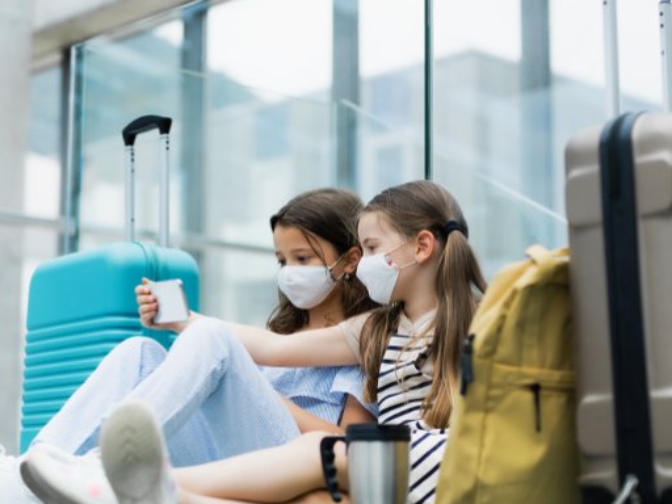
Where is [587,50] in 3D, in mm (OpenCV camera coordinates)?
(587, -471, 2809)

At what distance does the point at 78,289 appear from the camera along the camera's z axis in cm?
297

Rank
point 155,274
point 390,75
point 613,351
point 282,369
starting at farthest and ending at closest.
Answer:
1. point 390,75
2. point 155,274
3. point 282,369
4. point 613,351

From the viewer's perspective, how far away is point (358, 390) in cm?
223

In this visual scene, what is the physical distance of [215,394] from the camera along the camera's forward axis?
196 cm

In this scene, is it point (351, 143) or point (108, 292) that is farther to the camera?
point (351, 143)

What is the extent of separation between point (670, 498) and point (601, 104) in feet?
4.68

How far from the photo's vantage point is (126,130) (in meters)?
2.97

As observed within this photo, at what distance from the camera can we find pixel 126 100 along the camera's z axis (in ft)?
12.6

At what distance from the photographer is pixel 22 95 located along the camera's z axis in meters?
6.26

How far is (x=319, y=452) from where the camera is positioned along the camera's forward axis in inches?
71.6

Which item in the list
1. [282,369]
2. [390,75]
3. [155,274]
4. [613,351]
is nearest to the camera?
[613,351]

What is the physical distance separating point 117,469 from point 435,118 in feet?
5.69

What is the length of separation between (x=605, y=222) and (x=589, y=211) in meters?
0.04

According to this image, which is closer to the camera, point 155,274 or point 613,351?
point 613,351

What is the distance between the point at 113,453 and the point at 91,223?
2.55m

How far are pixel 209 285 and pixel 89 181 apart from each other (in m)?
0.56

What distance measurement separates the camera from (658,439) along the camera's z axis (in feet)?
5.11

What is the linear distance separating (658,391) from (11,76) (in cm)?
523

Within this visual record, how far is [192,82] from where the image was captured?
3886 mm

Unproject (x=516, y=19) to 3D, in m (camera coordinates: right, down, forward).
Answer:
(0.44, -0.56, 2.92)

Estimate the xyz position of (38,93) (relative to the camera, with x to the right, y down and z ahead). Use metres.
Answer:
(-1.57, -0.83, 6.41)

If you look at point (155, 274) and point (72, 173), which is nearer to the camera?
point (155, 274)
